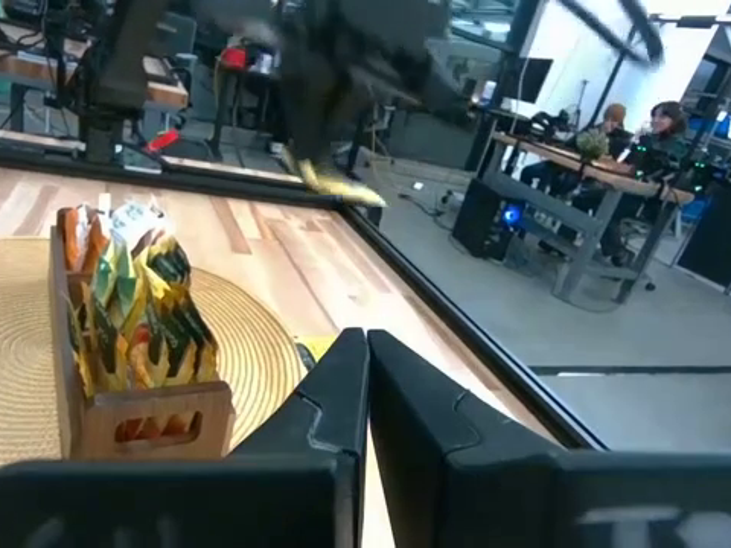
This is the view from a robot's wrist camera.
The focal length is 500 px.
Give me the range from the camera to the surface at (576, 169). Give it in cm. The depth is 324.2 cm.
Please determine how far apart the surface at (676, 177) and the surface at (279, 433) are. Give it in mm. Roughly 3947 mm in a straight line.
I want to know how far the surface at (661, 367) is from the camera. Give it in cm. It's 278.2 cm away.
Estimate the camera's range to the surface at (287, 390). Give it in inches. Roughly 14.2 in.
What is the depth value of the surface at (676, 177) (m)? Somewhere near 3.376 m.
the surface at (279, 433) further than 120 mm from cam no
